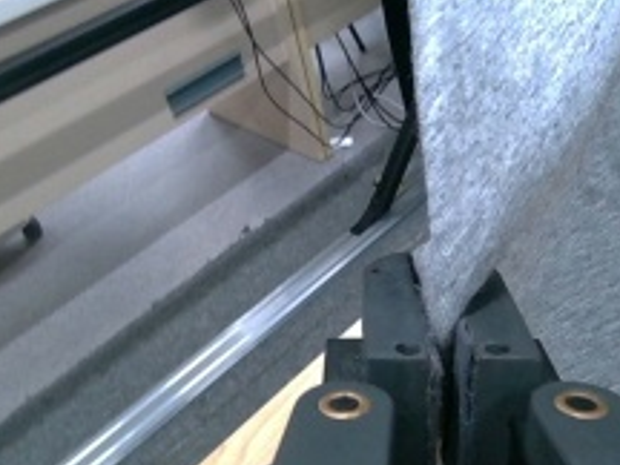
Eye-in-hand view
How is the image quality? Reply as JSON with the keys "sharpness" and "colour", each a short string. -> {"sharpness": "somewhat soft and low in detail", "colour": "muted, mostly greys"}
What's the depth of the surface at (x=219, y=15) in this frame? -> 1437 millimeters
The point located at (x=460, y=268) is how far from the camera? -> 92 millimeters
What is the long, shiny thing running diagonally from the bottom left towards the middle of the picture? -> It is a silvery metal rail or strip.
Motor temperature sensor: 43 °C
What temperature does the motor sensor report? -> 43 °C
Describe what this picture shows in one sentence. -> A dark gripper holds a piece of grey fabric above a wooden surface, with a metal rail, grey flooring, furniture and loose cables in the background.
